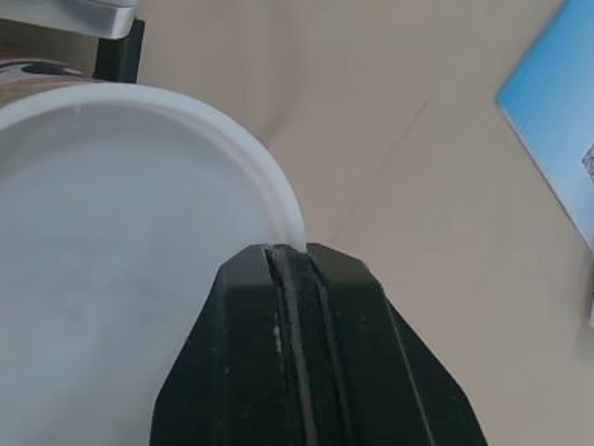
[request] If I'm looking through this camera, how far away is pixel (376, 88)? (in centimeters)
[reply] 29.8 cm
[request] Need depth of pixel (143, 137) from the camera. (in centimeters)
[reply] 9.5 cm
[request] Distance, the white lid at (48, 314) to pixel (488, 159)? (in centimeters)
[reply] 30.2 cm
